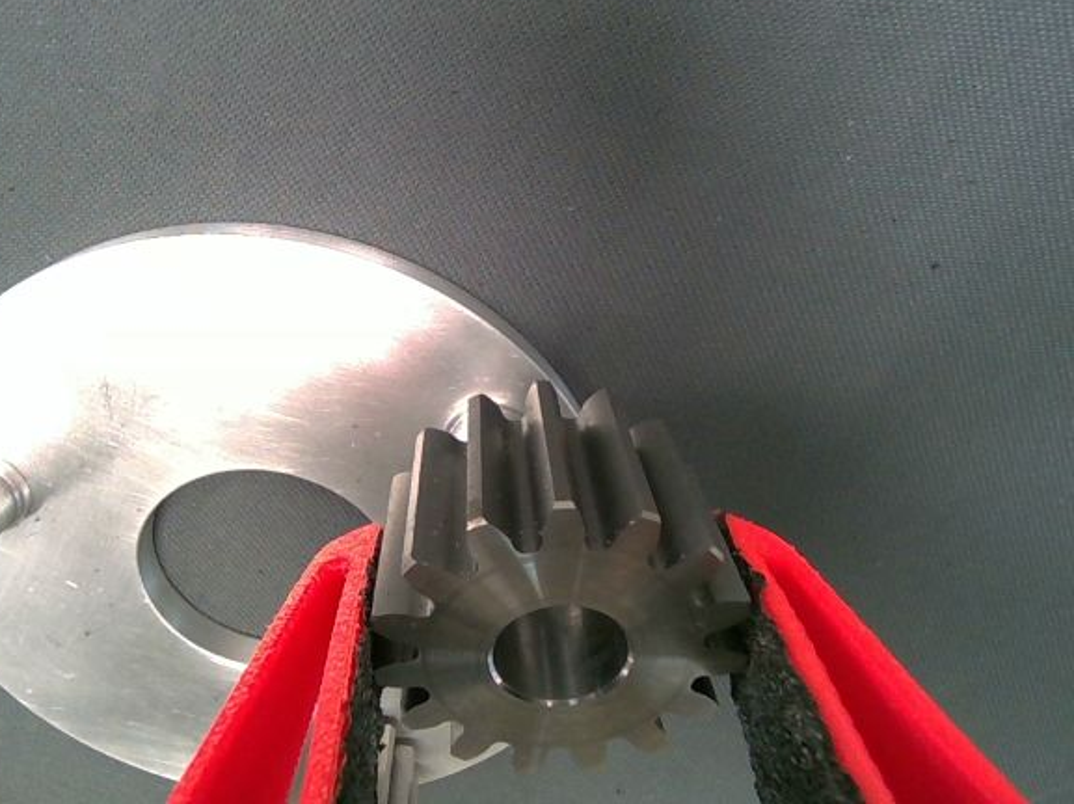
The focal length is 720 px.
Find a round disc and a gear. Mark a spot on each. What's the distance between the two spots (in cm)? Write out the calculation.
Round disc: at (170, 358), depth ≈ 12.0 cm
Gear: at (559, 594), depth ≈ 7.5 cm
Gap across the image ≈ 6.6 cm
Depth gap = 12.0 - 7.5 = 4.5 cm
Distance = √(gap across the image² + depth gap²) = √(6.6² + 4.5²) = 8.0 cm
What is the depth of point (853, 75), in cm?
10.7
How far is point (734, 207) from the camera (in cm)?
11.5
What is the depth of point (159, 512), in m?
0.140
